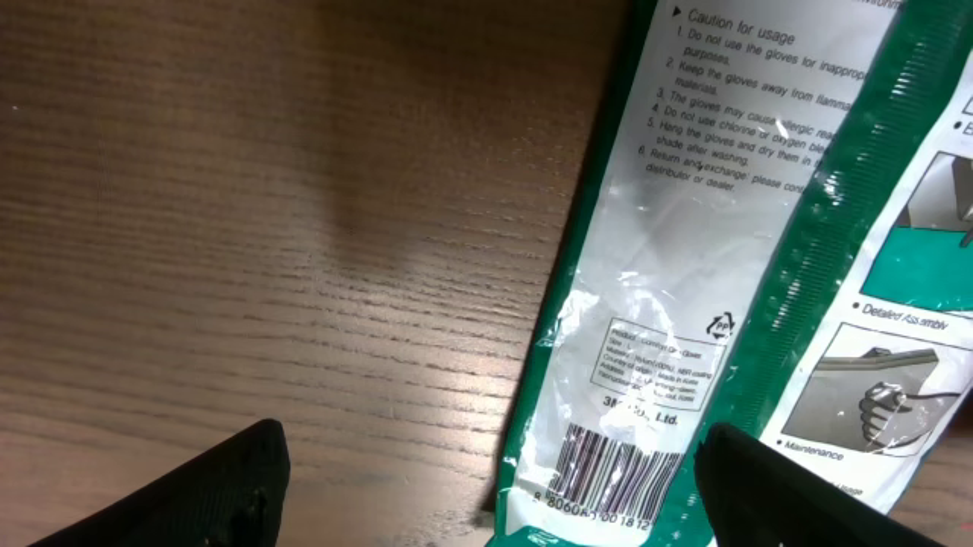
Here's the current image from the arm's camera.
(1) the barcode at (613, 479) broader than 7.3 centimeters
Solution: nope
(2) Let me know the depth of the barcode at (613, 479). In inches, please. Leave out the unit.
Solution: 6.0
